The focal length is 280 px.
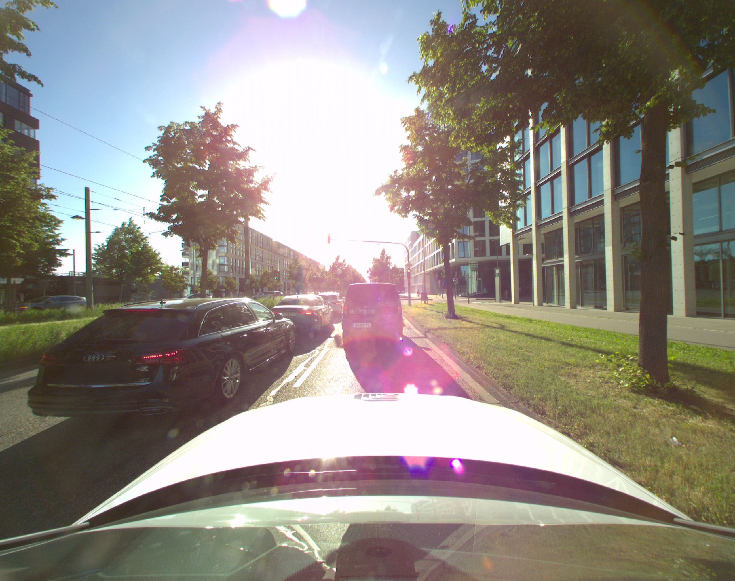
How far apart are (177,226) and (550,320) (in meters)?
18.4

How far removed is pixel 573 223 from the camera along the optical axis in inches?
802

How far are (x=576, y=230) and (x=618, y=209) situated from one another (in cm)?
375

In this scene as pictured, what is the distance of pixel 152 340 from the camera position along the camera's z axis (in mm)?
3014

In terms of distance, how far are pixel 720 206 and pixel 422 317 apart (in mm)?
15053

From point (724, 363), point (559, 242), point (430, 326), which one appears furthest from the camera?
point (559, 242)

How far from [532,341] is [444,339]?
7.70 ft

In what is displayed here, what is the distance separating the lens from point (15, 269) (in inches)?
882

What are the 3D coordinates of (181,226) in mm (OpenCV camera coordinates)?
(-8807, -2834, 12689)

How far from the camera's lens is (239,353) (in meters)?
4.33

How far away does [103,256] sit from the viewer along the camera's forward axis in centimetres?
3311

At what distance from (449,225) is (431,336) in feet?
22.3

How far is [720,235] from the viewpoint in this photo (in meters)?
12.9

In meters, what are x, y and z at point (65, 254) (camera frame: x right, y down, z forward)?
(-28.80, -3.15, 25.82)

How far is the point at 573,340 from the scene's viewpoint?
7.40m

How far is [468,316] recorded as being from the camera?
48.8ft

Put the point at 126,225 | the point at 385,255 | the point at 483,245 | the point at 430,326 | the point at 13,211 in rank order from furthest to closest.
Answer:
the point at 385,255 → the point at 483,245 → the point at 126,225 → the point at 13,211 → the point at 430,326

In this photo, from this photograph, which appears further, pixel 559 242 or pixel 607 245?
pixel 559 242

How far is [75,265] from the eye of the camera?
2950cm

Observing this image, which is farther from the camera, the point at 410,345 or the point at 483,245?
the point at 483,245

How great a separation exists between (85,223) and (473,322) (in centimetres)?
2582

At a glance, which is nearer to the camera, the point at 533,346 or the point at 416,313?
the point at 533,346

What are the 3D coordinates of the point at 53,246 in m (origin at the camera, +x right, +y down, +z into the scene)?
(-28.90, -3.81, 24.92)
